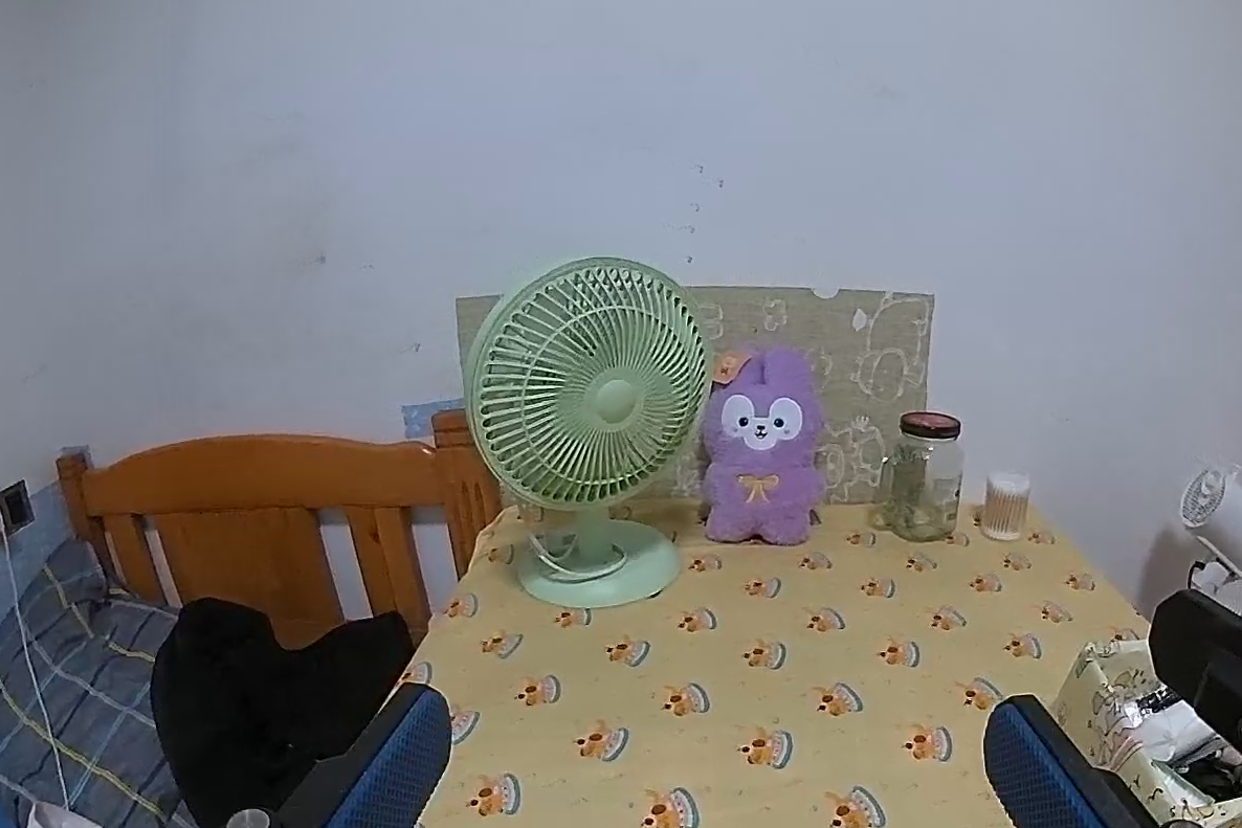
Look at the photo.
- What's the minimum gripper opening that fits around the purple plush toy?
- 12.4 centimetres.
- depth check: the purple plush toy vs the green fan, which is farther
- The purple plush toy.
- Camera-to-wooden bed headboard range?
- 79.4 centimetres.
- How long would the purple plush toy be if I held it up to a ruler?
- 22.1 centimetres.
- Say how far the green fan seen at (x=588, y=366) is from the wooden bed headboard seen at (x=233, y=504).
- 71.8 centimetres.
